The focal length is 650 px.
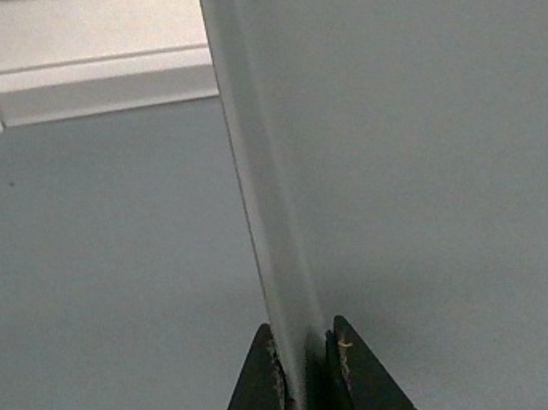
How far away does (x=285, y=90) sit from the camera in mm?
129

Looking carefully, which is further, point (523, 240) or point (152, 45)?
point (152, 45)

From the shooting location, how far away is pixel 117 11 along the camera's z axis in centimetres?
99.2

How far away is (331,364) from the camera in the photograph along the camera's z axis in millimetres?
86

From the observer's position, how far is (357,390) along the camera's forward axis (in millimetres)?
80

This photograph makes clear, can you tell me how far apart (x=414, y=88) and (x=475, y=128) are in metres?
0.014

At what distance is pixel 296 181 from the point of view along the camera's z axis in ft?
0.390

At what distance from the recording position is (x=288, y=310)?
0.089 meters

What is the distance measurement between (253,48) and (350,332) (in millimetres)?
69

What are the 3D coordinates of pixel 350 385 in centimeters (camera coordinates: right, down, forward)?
(0.9, 2.2, 8.1)

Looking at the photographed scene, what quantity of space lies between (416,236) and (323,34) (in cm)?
5.0

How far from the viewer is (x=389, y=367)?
0.101m

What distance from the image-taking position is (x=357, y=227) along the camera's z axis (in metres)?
0.114

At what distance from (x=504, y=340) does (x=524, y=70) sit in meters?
0.058

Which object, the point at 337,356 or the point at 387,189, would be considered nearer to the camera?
the point at 337,356

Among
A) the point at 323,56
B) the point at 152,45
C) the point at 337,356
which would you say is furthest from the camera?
the point at 152,45

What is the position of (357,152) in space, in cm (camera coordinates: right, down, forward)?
(1.5, -1.0, 12.2)

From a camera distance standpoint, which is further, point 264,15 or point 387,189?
point 264,15

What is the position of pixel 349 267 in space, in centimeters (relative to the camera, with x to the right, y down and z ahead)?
(1.2, 1.0, 10.9)

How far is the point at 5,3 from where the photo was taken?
98.8 centimetres

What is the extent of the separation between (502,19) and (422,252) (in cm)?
6.0

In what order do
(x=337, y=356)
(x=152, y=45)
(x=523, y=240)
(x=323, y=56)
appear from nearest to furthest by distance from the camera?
(x=337, y=356), (x=523, y=240), (x=323, y=56), (x=152, y=45)
